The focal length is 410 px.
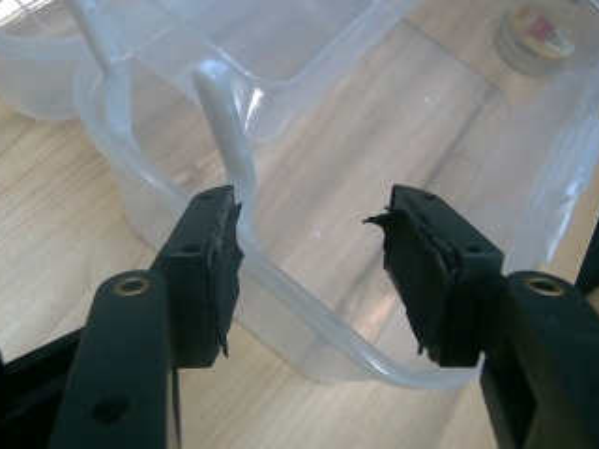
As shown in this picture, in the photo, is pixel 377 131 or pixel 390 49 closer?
pixel 377 131

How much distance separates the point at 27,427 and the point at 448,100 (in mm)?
358

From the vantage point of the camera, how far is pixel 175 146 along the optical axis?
262mm

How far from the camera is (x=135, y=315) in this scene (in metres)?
0.07

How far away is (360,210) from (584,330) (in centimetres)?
21.9

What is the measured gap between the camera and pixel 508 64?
15.26 inches

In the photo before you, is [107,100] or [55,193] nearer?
[107,100]

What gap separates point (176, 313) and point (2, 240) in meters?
0.19

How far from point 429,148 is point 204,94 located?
0.25m

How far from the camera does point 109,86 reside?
0.464 ft

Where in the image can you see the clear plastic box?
[336, 337]

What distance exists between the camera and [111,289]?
0.07m

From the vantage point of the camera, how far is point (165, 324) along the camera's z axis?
0.06m

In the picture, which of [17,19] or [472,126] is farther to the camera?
[472,126]

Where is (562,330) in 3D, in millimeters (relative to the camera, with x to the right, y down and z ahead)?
(40, 16, 63)

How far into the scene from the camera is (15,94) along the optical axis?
224mm

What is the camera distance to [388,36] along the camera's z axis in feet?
1.18

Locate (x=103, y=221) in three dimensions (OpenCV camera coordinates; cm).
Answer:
(-11.4, -0.2, 23.1)
